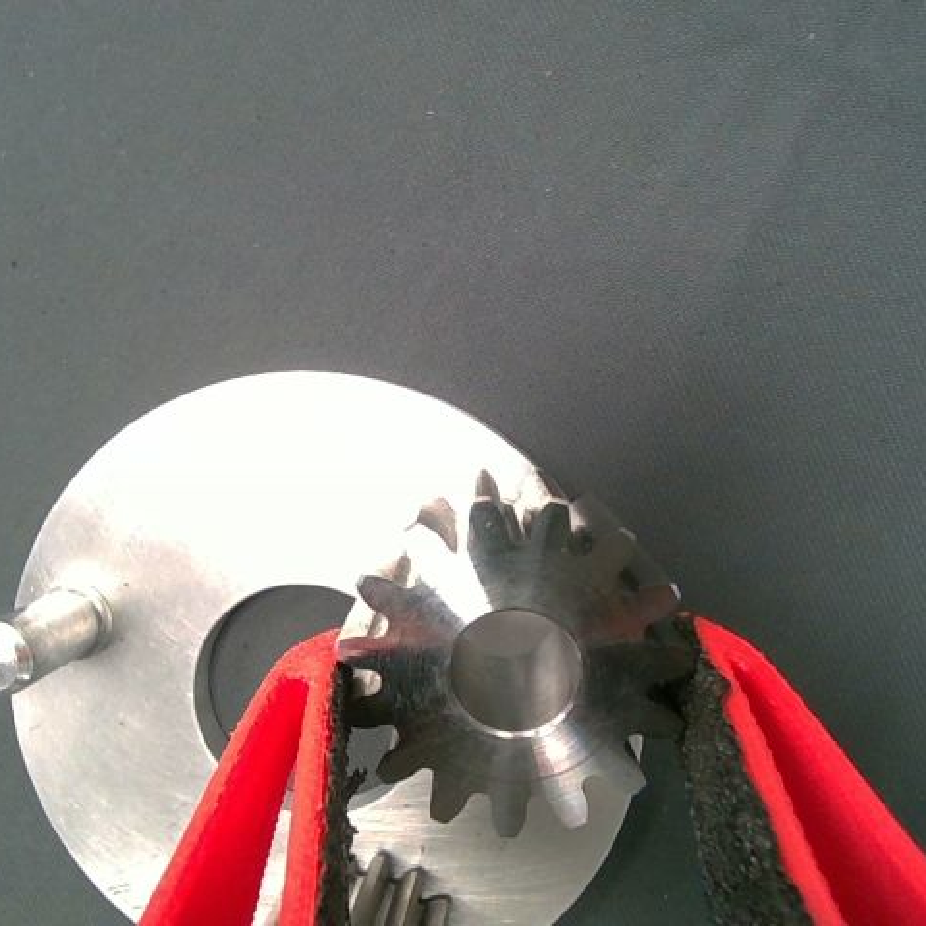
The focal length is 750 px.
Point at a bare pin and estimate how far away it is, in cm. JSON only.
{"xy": [22, 641], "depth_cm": 13.6}
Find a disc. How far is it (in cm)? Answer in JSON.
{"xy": [166, 558], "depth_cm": 15.5}
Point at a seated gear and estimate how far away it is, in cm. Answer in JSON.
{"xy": [390, 892], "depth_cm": 15.1}
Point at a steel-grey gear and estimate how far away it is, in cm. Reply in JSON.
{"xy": [489, 558], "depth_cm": 8.5}
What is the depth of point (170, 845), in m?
0.160
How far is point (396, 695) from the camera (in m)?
0.086
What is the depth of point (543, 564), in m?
0.084
